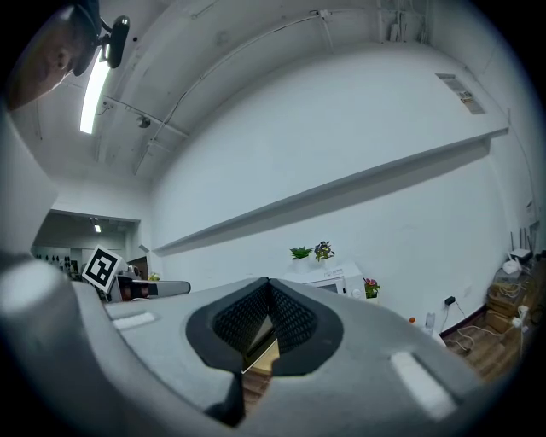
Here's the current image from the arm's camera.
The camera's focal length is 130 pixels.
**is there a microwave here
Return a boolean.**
true

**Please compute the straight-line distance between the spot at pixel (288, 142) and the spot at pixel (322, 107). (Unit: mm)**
approximately 401 mm

